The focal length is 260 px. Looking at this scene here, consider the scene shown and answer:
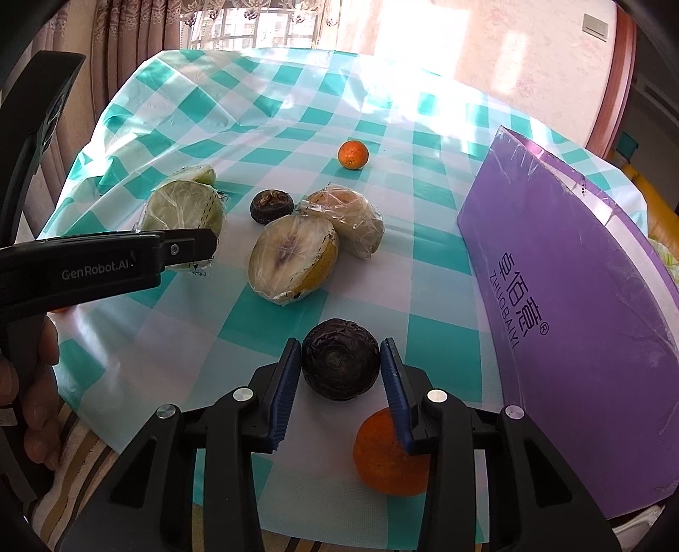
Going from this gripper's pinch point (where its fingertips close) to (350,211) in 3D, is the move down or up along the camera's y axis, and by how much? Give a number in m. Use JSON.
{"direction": "up", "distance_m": 0.079}

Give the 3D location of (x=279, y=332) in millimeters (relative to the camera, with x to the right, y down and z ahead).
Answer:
(-36, 30, 151)

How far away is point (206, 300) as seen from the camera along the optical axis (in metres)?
0.16

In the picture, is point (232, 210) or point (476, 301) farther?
point (232, 210)

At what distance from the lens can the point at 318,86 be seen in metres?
0.46

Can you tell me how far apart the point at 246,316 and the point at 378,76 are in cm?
57.0

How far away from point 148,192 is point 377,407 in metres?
0.32

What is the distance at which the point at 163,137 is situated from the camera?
32.0 centimetres

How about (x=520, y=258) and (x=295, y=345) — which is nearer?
(x=295, y=345)

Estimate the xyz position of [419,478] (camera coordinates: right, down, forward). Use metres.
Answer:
(0.031, 0.078, 0.079)

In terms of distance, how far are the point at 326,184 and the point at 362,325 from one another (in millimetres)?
177

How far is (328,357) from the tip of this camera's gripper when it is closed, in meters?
0.02

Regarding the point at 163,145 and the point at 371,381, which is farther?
the point at 163,145

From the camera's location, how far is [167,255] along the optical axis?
4.21 inches

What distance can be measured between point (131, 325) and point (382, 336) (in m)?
0.17

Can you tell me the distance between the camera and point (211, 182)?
21.3cm

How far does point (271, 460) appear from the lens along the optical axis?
101mm

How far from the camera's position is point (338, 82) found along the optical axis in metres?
0.46

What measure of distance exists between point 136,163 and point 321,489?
0.44m

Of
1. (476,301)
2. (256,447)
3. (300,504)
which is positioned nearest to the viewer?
(256,447)

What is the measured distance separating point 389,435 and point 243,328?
0.10 m

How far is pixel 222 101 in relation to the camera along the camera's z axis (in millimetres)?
363

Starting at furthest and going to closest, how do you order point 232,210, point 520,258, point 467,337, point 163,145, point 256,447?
point 163,145 > point 232,210 > point 467,337 > point 520,258 > point 256,447

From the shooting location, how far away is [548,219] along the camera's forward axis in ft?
0.36

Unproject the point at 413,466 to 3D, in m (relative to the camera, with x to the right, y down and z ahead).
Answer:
(0.028, 0.071, 0.080)

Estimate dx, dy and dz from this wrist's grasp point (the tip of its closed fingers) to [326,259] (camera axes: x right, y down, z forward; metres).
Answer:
(-0.009, -0.049, 0.016)

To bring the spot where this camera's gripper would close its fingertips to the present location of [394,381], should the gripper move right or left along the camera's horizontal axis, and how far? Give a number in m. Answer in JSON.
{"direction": "right", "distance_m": 0.018}
